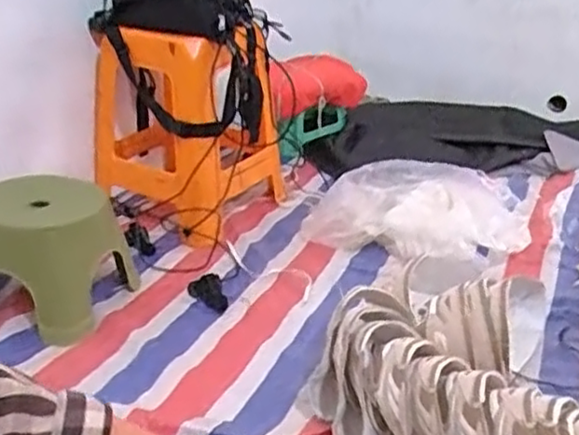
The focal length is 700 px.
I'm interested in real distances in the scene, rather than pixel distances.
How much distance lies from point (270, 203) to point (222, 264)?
0.417 metres

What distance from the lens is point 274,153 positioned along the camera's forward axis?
1938 mm

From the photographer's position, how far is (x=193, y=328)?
58.94 inches

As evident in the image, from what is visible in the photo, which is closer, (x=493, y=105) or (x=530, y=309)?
(x=530, y=309)

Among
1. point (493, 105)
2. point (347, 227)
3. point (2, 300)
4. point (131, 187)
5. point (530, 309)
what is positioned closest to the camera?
point (530, 309)

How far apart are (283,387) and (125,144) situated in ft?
3.781

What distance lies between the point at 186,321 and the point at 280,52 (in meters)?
1.105

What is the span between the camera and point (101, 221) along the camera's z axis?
1467mm

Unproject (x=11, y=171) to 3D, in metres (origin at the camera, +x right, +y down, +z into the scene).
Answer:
(-0.716, -0.119, 1.825)

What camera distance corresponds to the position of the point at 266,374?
1.315 meters

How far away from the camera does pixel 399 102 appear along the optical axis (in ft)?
8.260

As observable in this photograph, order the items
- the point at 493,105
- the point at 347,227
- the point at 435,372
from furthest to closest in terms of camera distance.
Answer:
the point at 493,105
the point at 347,227
the point at 435,372

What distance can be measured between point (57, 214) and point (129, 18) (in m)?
0.535

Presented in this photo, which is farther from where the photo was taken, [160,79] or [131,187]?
[131,187]

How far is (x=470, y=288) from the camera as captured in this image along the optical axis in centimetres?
123.7

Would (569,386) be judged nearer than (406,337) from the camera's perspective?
No

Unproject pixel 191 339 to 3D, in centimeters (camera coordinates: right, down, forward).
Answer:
(-20.5, 25.5, 146.8)

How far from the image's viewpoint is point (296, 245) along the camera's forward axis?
1792mm

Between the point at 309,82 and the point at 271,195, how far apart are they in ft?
1.284

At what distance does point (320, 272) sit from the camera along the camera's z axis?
1716 millimetres

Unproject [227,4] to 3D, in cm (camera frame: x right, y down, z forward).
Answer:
(-14.7, -50.3, 165.4)

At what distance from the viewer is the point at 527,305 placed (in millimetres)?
1392

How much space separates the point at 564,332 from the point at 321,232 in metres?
0.640
